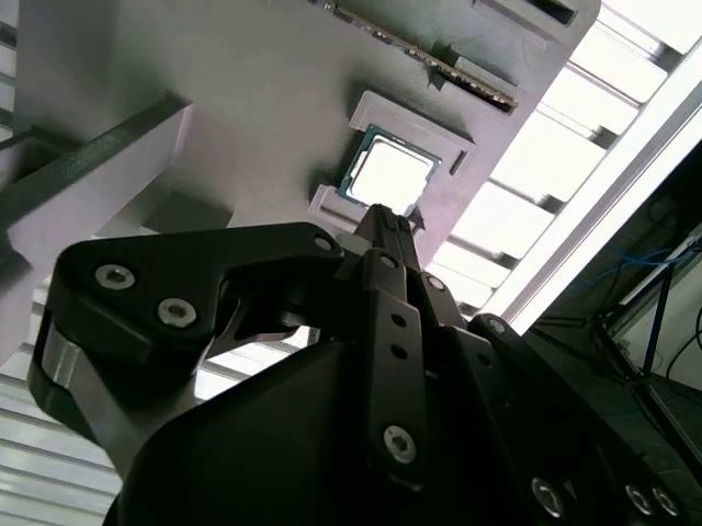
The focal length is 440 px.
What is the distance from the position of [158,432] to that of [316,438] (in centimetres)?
2.3

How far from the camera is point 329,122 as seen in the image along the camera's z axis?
0.663 ft

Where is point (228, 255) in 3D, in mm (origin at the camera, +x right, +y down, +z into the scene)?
(-27, -1, 95)

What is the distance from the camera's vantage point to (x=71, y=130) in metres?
0.207

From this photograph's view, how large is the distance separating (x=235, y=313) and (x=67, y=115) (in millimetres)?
169

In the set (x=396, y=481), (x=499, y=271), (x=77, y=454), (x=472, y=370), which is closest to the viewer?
(x=396, y=481)

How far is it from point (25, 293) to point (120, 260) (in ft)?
0.117

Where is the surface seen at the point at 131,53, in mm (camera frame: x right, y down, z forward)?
(-96, -91, 187)

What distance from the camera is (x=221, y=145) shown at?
0.684ft

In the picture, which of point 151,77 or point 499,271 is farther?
point 499,271

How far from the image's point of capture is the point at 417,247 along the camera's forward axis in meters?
0.238

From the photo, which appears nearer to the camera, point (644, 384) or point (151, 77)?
point (151, 77)

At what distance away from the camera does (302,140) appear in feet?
0.679

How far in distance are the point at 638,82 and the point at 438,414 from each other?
0.197 metres

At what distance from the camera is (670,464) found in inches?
69.54

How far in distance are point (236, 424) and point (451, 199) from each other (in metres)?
0.181

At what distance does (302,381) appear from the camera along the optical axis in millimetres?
76

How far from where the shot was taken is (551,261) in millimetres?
250

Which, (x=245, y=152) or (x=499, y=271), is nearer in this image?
(x=245, y=152)

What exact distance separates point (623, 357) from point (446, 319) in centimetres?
117.8

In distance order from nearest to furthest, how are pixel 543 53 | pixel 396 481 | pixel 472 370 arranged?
pixel 396 481
pixel 472 370
pixel 543 53

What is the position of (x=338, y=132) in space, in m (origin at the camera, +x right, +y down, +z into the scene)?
(-0.006, -0.061, 0.204)

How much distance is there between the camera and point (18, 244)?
103 mm
